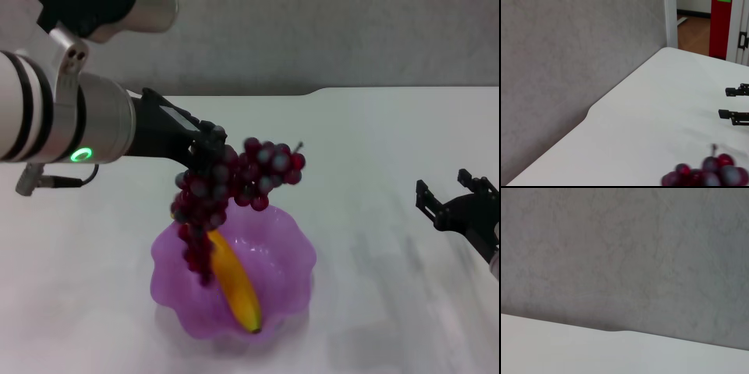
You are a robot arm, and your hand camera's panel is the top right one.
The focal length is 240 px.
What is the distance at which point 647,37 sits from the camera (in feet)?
2.62

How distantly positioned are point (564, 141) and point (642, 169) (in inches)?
8.96

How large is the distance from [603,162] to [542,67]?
0.27 metres

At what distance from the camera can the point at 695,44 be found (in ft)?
7.43

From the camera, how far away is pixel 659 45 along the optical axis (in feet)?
2.88

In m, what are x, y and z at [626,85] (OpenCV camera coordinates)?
(0.013, -0.028, 0.759)

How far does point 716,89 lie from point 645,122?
0.23m

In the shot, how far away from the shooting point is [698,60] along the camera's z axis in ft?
2.57

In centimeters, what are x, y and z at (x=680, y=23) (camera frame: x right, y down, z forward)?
(63.9, -78.7, 262.9)

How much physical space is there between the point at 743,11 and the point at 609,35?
4.032 ft

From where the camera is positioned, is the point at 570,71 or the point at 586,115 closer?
the point at 570,71

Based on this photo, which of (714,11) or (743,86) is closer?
(743,86)

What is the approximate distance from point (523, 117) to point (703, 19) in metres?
2.48

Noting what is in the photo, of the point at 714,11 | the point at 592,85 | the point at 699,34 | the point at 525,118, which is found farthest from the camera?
the point at 699,34

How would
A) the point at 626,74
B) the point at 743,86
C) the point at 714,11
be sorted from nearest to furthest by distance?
the point at 743,86 → the point at 626,74 → the point at 714,11

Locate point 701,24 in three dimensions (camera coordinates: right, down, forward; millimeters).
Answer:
(836, -732, 2517)

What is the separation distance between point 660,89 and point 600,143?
247mm

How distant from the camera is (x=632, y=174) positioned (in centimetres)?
51.4

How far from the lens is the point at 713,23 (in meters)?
1.82

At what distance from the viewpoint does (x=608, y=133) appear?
2.025 feet

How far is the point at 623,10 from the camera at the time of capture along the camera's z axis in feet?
2.24

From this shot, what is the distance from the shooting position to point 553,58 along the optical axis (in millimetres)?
570

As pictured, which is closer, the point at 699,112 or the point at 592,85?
the point at 699,112
